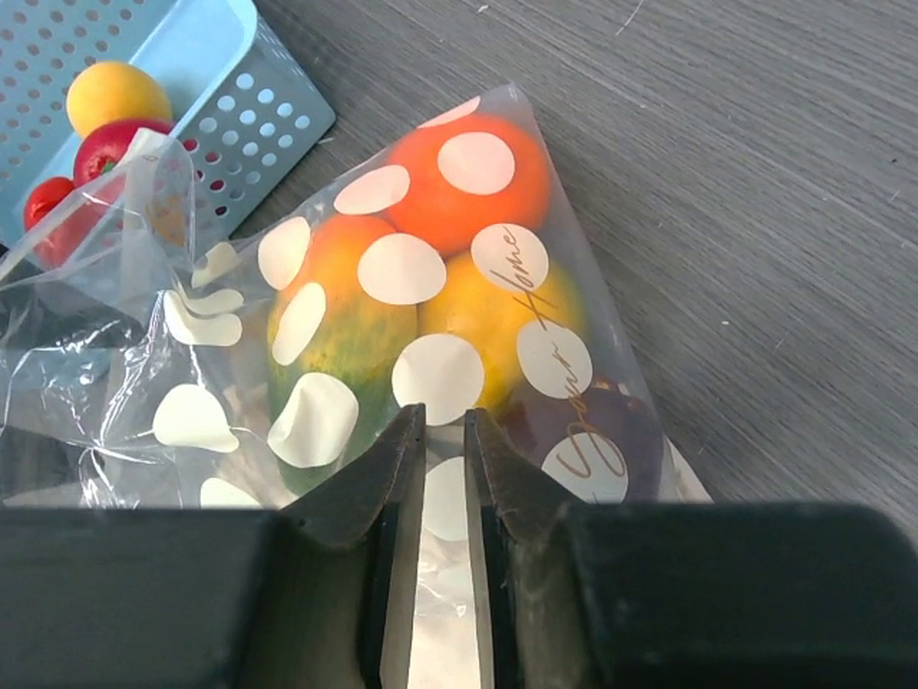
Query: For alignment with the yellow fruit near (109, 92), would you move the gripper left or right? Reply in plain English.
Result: Hmm, left.
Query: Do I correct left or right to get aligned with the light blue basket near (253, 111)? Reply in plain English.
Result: Left for the light blue basket near (253, 111).
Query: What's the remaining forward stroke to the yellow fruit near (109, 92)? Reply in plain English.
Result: The yellow fruit near (109, 92) is 10.2 in ahead.
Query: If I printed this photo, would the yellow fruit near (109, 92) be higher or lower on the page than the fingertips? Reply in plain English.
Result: In the photo, the yellow fruit near (109, 92) appears higher than the fingertips.
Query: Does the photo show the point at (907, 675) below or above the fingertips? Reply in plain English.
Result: In the photo, the point at (907, 675) is below the fingertips.
